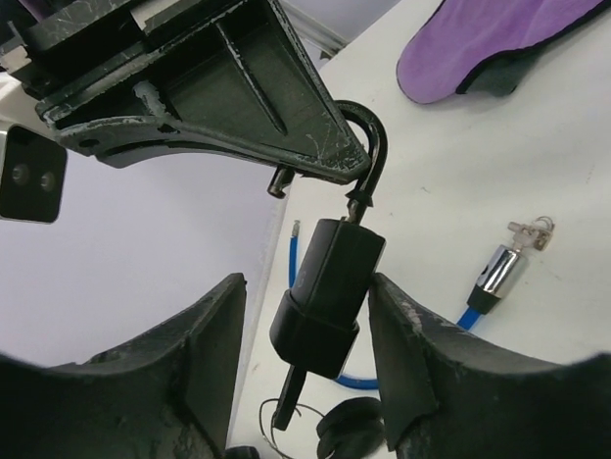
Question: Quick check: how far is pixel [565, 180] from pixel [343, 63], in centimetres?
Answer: 56.1 centimetres

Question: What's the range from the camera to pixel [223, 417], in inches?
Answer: 4.5 inches

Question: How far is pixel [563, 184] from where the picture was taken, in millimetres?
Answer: 308 millimetres

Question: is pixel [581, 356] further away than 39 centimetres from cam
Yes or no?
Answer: No

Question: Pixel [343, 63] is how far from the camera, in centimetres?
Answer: 76.5 centimetres

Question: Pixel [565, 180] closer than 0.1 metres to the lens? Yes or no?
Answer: No

